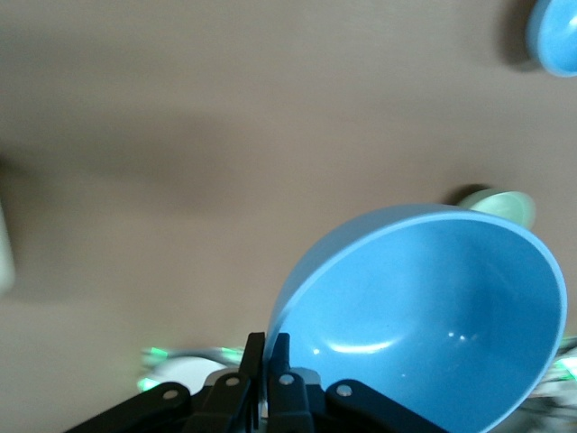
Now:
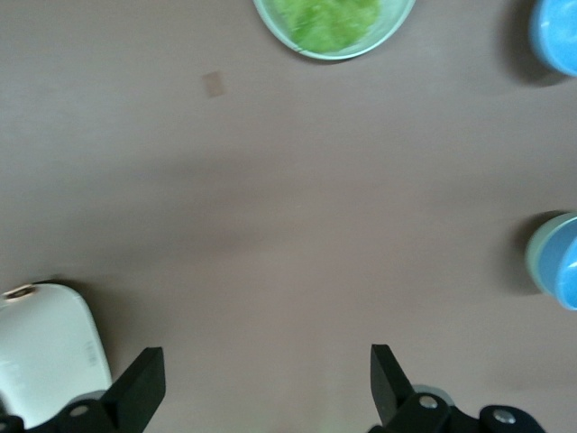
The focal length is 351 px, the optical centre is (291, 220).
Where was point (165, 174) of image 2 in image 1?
[126, 36]
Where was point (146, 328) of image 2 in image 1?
[62, 216]
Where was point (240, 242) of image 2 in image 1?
[198, 142]
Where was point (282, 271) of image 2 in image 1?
[235, 183]
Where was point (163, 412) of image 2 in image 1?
[64, 308]
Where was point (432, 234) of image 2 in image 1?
[383, 179]
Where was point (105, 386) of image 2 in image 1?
out of view
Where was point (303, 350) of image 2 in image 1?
[234, 265]
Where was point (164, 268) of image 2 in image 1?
[100, 151]
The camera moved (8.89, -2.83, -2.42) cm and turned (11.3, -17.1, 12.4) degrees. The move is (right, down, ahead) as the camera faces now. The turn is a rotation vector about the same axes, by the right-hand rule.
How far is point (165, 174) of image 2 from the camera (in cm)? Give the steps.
Same point in image 1: (126, 36)
Lens distortion: small
Corrected for the turn = (126, 36) rotated by (-11.3, 17.1, -12.4) degrees = (225, 152)
Shift in x = 225 - 165 = 60 px
Pixels from centre = 225 - 291 = -66 px
Depth = (focal length · move right - pixels from centre · move ahead) / shift = (351 · 8.89 - (-66) · (-2.42)) / 60 = (3120.39 - 159.72) / 60 = 2960.67 / 60 = 49.3 cm
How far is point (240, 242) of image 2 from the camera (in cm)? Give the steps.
Same point in image 1: (198, 142)
Lens distortion: small
Corrected for the turn = (198, 142) rotated by (-11.3, 17.1, -12.4) degrees = (299, 223)
Shift in x = 299 - 240 = 59 px
Pixels from centre = 299 - 291 = 8 px
Depth = (focal length · move right - pixels from centre · move ahead) / shift = (351 · 8.89 - 8 · (-2.42)) / 59 = (3120.39 - (-19.36)) / 59 = 3139.75 / 59 = 53.2 cm
